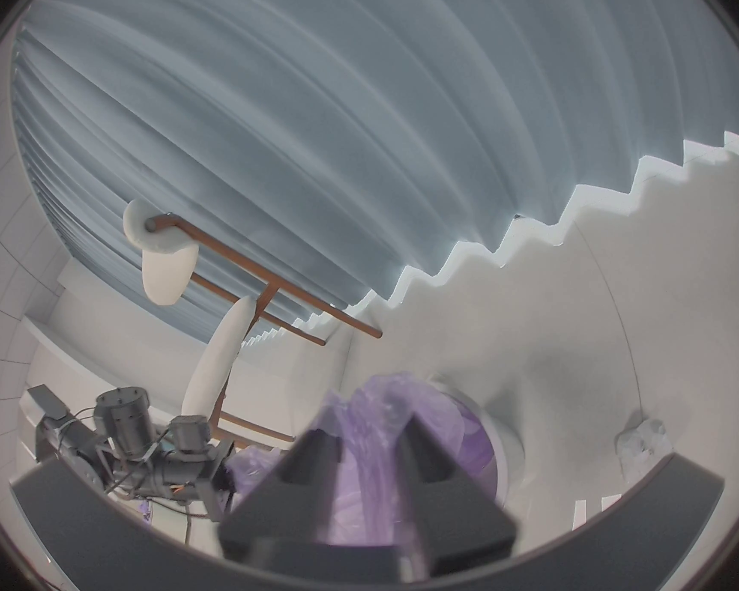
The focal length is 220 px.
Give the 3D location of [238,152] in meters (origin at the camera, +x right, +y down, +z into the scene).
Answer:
(-0.323, -0.350, 0.434)

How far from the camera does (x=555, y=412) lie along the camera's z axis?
0.294 metres

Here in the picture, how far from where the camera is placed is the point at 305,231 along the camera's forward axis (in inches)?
22.42

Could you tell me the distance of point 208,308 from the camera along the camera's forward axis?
146.3cm

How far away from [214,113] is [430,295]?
0.777 metres

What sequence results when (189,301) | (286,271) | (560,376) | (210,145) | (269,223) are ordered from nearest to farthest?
(560,376)
(210,145)
(269,223)
(286,271)
(189,301)

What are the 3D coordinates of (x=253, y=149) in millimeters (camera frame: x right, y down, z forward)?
(-288, -361, 446)

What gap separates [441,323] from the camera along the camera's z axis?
578 millimetres

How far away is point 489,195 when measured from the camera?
43.2 cm

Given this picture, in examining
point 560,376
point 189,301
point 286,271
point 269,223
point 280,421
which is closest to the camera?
point 560,376

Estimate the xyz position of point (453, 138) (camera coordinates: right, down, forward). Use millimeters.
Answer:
(163, -299, 351)

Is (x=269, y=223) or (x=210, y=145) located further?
(x=269, y=223)

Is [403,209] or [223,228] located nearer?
[403,209]

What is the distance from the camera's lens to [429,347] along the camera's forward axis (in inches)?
22.57

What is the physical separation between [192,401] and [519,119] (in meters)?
0.772

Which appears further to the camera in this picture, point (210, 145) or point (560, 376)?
point (210, 145)

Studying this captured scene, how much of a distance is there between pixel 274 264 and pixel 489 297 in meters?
0.674

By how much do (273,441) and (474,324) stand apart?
38.63 inches

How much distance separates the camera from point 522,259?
1.560ft

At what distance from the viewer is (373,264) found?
27.37 inches

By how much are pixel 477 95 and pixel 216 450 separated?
618 mm

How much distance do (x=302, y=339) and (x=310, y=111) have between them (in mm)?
1014

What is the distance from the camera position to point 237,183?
45.6 centimetres
